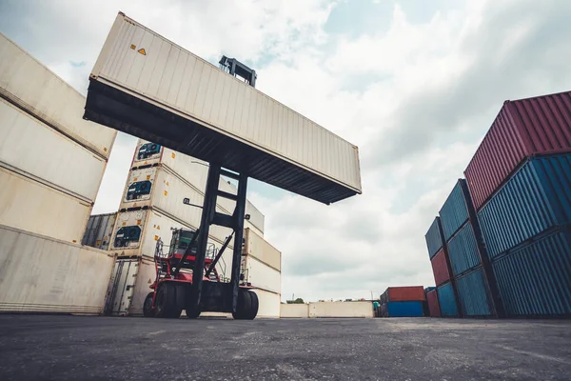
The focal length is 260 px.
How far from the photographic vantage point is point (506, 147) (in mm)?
9711

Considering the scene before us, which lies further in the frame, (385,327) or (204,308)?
(204,308)

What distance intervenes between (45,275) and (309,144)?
10341 millimetres

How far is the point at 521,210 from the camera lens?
29.3ft

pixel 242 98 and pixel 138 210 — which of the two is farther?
pixel 138 210

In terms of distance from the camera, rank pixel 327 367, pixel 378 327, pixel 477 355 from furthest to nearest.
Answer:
pixel 378 327 → pixel 477 355 → pixel 327 367

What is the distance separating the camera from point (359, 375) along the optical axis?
63.0 inches

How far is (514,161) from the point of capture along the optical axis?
363 inches

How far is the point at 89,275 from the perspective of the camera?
9.84m

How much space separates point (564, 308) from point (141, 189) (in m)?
16.1

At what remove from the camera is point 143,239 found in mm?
11531

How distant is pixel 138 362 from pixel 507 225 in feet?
40.0

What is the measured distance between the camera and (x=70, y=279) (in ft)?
30.1

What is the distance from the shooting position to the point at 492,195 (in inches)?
424

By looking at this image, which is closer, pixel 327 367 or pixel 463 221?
pixel 327 367

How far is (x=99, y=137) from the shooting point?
454 inches

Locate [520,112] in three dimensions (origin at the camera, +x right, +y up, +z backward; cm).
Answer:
(831, 275, -932)

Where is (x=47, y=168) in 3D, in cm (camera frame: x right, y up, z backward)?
(-843, 79, -931)

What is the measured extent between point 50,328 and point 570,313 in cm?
1182

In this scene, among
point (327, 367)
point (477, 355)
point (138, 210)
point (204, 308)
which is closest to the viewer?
point (327, 367)

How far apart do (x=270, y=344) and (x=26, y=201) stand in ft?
33.6

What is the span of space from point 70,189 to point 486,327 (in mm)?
13421

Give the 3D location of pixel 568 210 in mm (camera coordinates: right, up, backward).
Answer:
(8071, -556, -7504)
